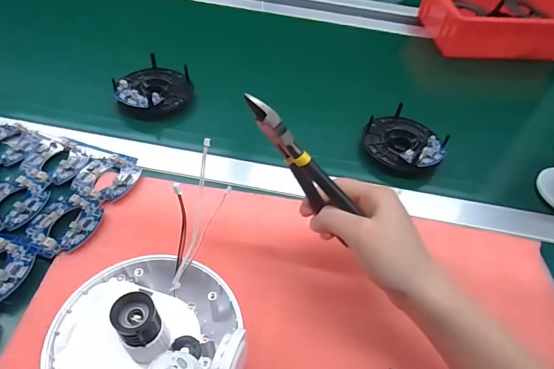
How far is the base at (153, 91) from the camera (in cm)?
52.0
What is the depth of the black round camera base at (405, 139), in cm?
48.9
